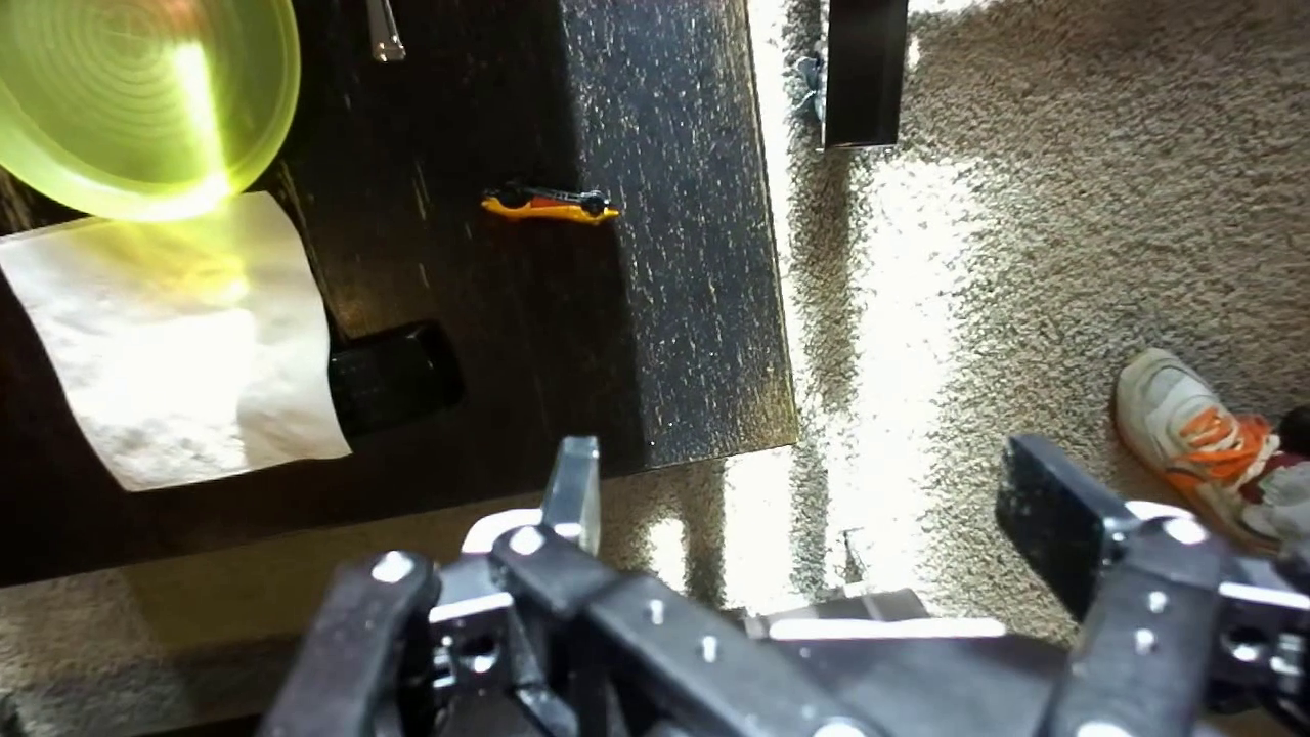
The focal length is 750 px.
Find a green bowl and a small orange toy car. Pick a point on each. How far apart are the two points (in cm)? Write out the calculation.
Green bowl: at (144, 102), depth ≈ 40.0 cm
Small orange toy car: at (550, 209), depth ≈ 40.7 cm
Gap in the image plane ≈ 22.2 cm
Depth gap = 40.7 − 40.0 = 0.7 cm
Distance = √(gap in the image plane² + depth gap²) = √(22.2² + 0.7²) = 22.2 cm
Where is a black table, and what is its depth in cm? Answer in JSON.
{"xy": [706, 338], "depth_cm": 46.3}
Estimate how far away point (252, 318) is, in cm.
44.3
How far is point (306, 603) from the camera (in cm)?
96.0
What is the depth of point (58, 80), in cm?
39.3
